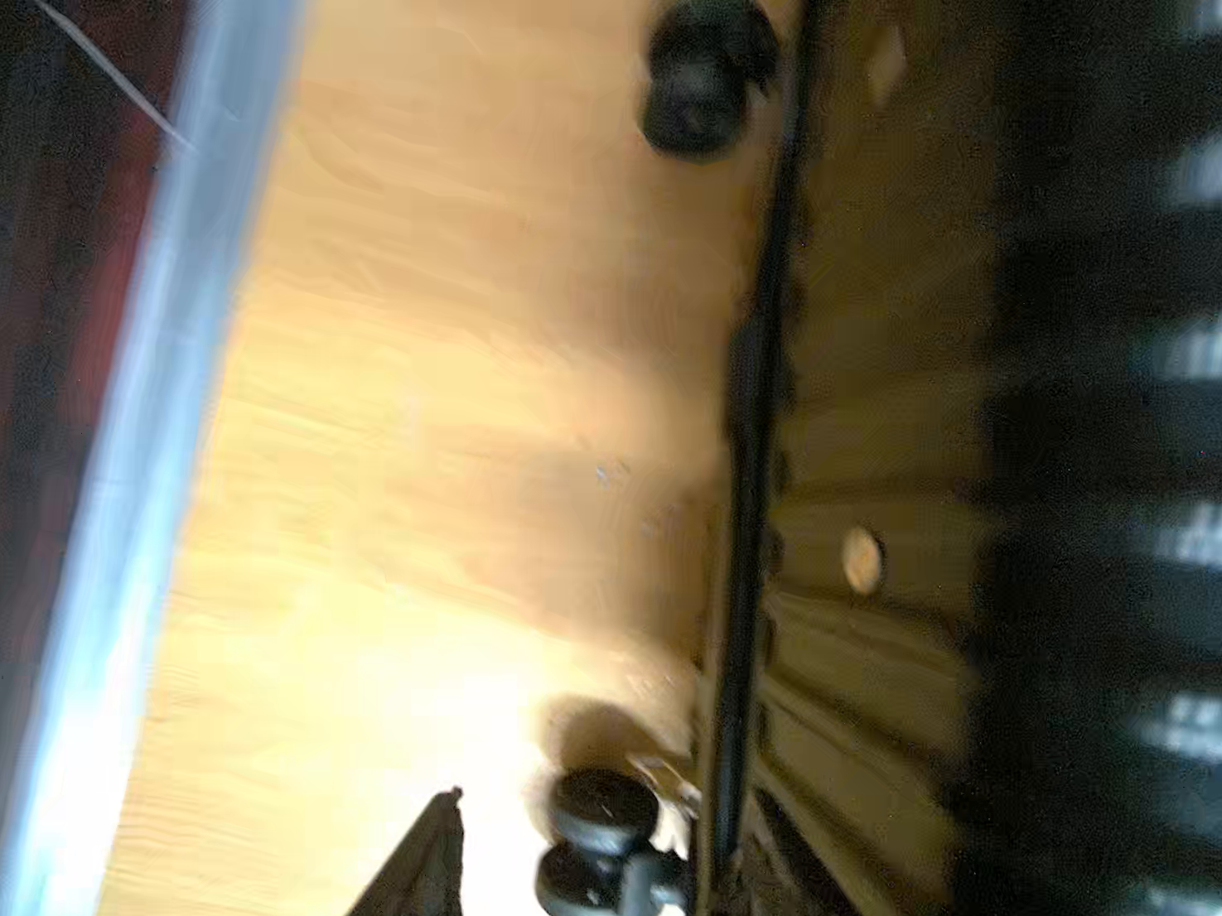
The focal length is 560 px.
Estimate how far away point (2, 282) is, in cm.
23.3
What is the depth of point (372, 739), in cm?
26.8
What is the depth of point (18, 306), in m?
0.240
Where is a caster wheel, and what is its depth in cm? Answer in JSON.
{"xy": [600, 809], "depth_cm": 24.0}
